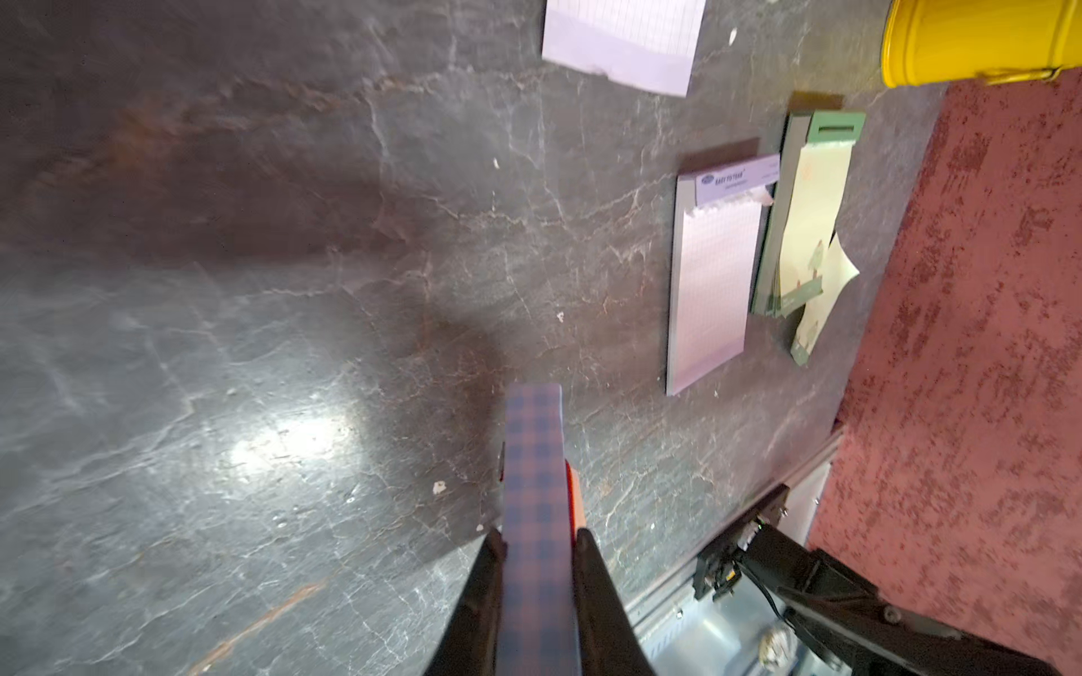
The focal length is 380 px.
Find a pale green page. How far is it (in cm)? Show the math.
Position in the image: (839, 271)
Edge pixels: (792, 355), (846, 255)
Apparent span = sqrt((846 - 792)^2 + (355 - 255)^2) = 114 px
Physical span: about 12.1 cm
Distance = focal length * physical span / apparent span = 380 * 12.1 / 114 = 40.3 cm
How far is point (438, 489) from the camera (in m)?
0.194
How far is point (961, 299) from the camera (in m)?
0.513
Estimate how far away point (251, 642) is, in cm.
16.1
